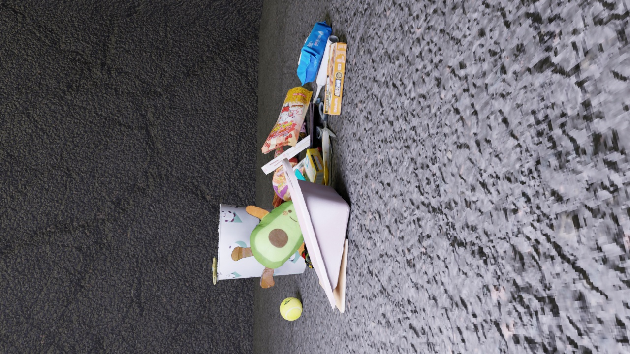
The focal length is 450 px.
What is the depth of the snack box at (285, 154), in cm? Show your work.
Opposite edges: (263, 171), (310, 139)
True size across the line of sight ≈ 16.0 cm
Size in the image = √((310 − 263)² + (171 − 139)²) = 57 px
Distance from the camera = focal length × true size ÷ size in the image = 450 × 16.0 ÷ 57 = 126.3 cm
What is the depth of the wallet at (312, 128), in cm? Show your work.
Opposite edges: (312, 102), (313, 147)
True size across the line of sight ≈ 12.1 cm
Size in the image = √((313 − 312)² + (147 − 102)²) = 45 px
Distance from the camera = focal length × true size ÷ size in the image = 450 × 12.1 ÷ 45 = 121.0 cm
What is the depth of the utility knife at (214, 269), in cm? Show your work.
Opposite edges: (214, 257), (214, 284)
True size across the line of sight ≈ 7.8 cm
Size in the image = 284 − 257 = 27 px
Distance from the camera = focal length × true size ÷ size in the image = 450 × 7.8 ÷ 27 = 130.0 cm
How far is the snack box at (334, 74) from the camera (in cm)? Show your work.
Opposite edges: (339, 42), (331, 114)
True size across the line of sight ≈ 16.3 cm
Size in the image = √((339 − 331)² + (114 − 42)²) = 72 px
Distance from the camera = focal length × true size ÷ size in the image = 450 × 16.3 ÷ 72 = 101.9 cm
